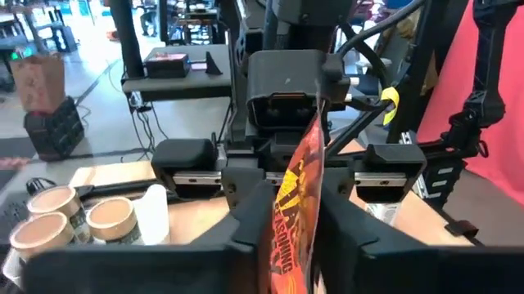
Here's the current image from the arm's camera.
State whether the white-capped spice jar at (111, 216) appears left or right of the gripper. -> Left
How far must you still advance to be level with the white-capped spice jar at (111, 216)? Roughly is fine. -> 0.21 m
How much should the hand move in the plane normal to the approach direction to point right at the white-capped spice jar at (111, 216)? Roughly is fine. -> 0.22 m left, then 0.15 m down
